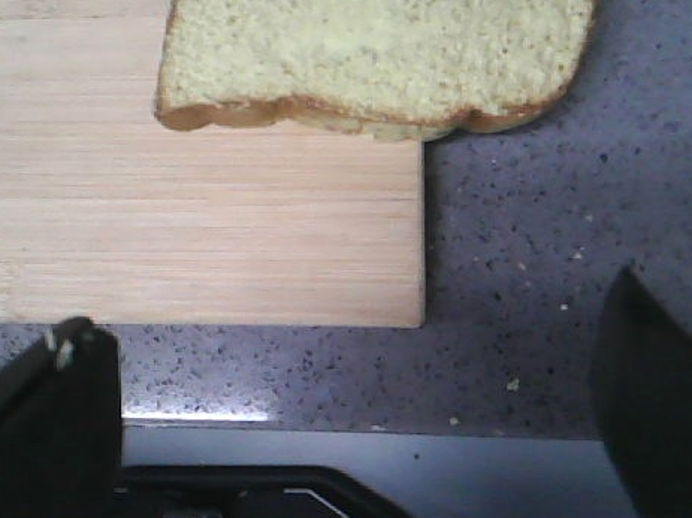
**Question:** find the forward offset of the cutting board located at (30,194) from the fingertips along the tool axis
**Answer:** 0.139 m

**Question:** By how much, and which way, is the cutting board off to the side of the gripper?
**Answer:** 0.111 m to the left

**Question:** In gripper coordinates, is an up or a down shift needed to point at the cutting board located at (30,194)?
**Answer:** down

